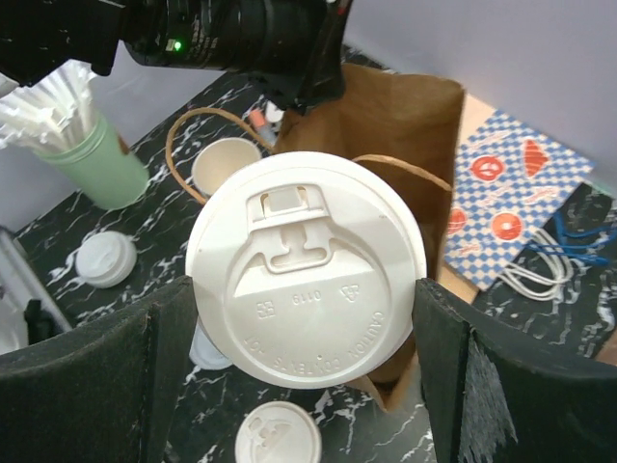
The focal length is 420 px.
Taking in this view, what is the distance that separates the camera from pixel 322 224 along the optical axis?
5.43 inches

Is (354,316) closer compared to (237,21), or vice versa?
(354,316)

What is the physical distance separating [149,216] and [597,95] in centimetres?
70.6

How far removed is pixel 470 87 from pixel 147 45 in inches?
24.70

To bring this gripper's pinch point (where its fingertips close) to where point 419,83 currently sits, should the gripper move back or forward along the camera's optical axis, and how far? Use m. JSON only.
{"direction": "forward", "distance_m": 0.200}

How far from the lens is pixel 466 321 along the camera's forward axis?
0.096 meters

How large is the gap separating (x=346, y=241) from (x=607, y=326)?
57.9cm

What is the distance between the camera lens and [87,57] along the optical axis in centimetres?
21.3

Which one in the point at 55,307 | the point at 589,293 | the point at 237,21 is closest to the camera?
the point at 237,21

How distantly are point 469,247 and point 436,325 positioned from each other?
51.7 centimetres

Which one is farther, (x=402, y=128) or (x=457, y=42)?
(x=457, y=42)

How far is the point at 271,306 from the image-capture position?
144 millimetres

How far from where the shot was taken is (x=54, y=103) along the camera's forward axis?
57.2 cm

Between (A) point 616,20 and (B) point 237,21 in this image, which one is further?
(A) point 616,20

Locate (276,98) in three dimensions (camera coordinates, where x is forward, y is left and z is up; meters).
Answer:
(0.330, 0.025, 0.104)

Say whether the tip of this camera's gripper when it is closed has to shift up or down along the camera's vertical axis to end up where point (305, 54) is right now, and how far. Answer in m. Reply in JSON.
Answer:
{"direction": "up", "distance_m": 0.142}

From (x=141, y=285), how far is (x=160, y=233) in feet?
0.296

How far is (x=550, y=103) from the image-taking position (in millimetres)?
617

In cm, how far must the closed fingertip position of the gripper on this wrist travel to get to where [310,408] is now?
45.6

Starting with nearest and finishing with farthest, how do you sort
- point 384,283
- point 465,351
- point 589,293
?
point 465,351
point 384,283
point 589,293

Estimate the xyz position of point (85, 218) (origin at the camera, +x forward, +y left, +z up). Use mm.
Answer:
(738, 387, 22)

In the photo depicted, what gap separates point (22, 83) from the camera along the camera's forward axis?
21.5 cm

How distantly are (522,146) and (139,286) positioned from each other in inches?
25.58

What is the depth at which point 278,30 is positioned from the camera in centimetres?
26.7

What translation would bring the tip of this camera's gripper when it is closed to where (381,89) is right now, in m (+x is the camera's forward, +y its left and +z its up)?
(0.218, -0.066, 0.144)

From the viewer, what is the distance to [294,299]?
0.143 metres

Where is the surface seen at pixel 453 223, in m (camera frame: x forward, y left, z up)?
(0.613, -0.216, 0.012)
